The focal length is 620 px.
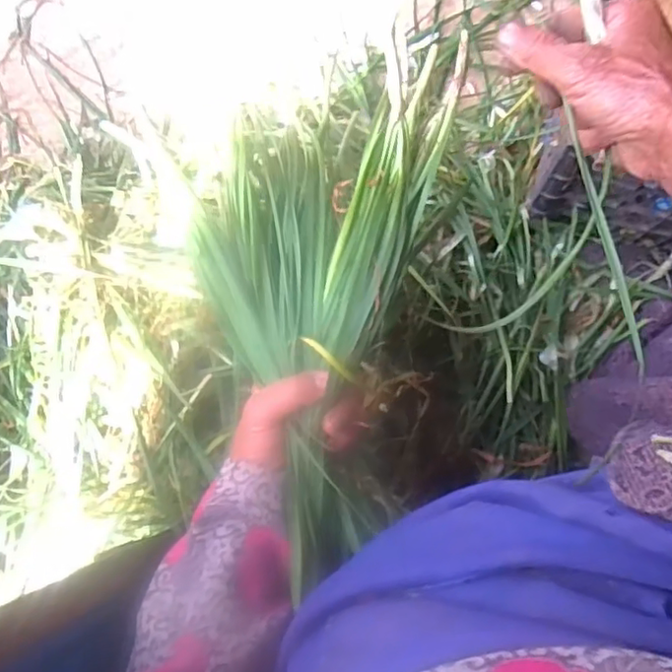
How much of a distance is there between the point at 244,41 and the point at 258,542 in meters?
0.823

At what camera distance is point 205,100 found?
0.951m

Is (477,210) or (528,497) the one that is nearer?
(528,497)

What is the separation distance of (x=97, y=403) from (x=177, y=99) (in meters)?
0.557

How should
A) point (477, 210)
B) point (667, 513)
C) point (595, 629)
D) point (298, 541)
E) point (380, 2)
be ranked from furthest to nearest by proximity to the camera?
point (380, 2) → point (477, 210) → point (298, 541) → point (667, 513) → point (595, 629)

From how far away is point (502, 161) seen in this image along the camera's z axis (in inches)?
32.15

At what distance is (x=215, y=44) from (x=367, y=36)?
0.245 m

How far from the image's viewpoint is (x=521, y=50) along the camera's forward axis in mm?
362

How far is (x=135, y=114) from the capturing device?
3.136ft

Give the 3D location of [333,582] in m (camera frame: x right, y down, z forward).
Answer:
(-0.002, 0.151, 0.377)

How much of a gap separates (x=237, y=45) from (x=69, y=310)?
0.579 m

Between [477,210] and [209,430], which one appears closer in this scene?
[209,430]

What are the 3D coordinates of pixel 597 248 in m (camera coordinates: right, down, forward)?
(0.334, -0.111, 0.787)

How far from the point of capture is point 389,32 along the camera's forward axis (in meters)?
0.914

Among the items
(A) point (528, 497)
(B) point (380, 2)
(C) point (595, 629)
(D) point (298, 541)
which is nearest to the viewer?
(C) point (595, 629)

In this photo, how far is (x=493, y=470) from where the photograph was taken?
2.314 ft

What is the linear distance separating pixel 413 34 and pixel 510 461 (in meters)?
0.621

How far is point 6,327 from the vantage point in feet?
2.174

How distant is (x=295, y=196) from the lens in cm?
46.6

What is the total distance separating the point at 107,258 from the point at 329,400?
1.028ft

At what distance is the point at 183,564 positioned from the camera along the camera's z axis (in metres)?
0.421

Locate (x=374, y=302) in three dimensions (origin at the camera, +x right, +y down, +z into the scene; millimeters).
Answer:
(26, -23, 419)

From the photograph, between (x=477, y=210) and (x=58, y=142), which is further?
(x=58, y=142)
